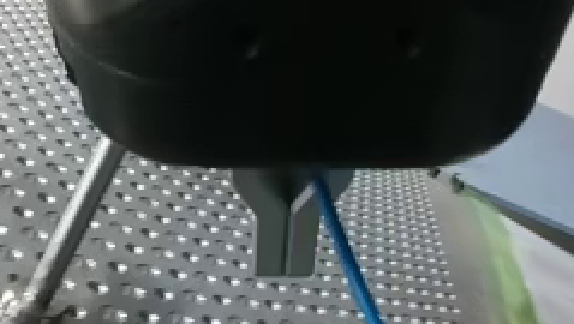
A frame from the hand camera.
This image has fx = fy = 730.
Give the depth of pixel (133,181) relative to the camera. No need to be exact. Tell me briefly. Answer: 34cm.
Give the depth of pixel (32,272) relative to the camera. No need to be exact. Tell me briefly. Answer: 23cm.
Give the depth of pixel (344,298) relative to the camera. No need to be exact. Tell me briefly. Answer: 35cm.
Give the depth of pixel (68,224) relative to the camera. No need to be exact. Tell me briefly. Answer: 20cm.
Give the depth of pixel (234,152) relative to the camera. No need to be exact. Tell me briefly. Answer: 9cm.
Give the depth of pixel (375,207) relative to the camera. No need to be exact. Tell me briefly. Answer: 53cm.
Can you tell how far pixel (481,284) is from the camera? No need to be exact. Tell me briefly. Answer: 50cm from the camera.
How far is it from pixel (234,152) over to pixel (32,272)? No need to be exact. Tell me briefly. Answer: Estimated: 16cm.
